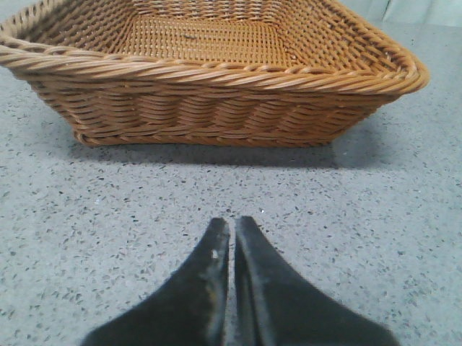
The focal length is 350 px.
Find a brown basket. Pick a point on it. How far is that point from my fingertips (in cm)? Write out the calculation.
Where the fingertips would meet: at (230, 259), depth ~ 11.6 cm
Brown basket: at (228, 72), depth ~ 17.3 cm
Ahead = object depth - fingertip depth = 17.3 - 11.6 = 5.7 cm
Right of the fingertips ~ -0.1 cm
Down from the fingertips ~ -7.5 cm
Distance = sqrt(ahead**2 + right**2 + down**2) = sqrt(5.7**2 + (-0.1)**2 + (-7.5)**2) = 9.4 cm
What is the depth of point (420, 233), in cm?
18.9
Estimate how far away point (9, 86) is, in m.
0.28
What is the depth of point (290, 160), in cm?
23.3
